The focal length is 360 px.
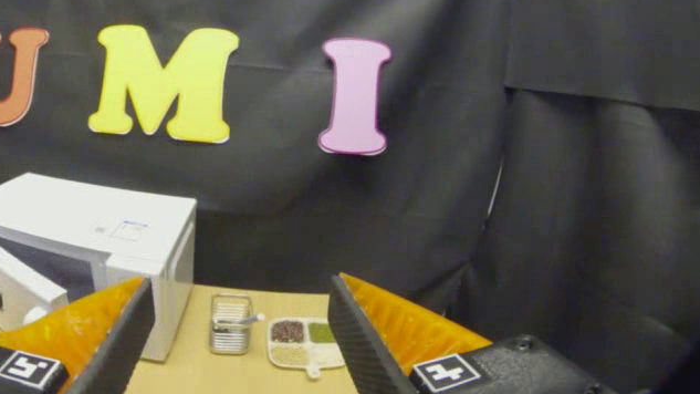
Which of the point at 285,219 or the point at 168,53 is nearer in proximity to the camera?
the point at 168,53

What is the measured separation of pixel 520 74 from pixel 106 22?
42.57 inches

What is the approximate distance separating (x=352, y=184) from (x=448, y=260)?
42.0cm

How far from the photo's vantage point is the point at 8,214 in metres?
0.379

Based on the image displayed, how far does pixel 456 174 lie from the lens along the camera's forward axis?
932 mm

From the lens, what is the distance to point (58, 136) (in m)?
0.614

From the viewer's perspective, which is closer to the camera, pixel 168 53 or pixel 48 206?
pixel 48 206

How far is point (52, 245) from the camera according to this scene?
0.374 m

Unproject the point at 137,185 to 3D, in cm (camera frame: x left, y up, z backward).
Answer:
(52.3, 2.1, -76.2)

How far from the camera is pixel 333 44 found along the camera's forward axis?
76.0 cm

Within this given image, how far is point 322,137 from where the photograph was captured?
2.706 ft

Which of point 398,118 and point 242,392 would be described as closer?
point 242,392

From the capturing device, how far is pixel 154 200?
2.077ft

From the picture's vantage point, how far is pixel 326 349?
65.1cm

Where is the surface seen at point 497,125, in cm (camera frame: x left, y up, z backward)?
(-42.7, 19.9, -91.4)

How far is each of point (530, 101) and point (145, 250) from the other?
0.911 meters

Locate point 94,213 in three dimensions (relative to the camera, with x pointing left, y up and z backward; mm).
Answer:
(440, -48, -502)

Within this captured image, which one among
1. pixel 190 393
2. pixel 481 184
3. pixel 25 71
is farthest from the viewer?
pixel 481 184

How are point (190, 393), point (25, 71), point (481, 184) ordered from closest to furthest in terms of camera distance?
1. point (190, 393)
2. point (25, 71)
3. point (481, 184)

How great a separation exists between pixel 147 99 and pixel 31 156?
0.354 m

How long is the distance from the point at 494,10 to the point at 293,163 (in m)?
0.756

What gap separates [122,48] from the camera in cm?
63.6

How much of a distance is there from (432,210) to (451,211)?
0.061 m
